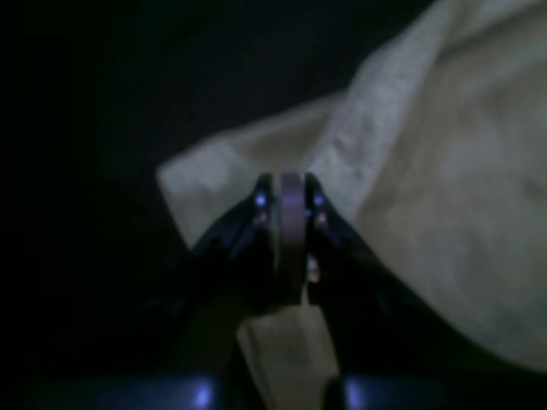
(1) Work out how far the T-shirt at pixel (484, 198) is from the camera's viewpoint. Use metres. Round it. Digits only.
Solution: 0.16
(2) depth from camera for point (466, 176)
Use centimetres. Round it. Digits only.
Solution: 17
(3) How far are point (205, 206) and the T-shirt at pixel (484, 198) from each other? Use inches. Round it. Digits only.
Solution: 6
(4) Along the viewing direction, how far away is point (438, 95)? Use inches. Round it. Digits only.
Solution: 7
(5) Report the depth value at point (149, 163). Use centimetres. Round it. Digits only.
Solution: 19
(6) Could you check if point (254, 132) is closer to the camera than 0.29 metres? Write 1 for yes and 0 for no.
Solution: 1
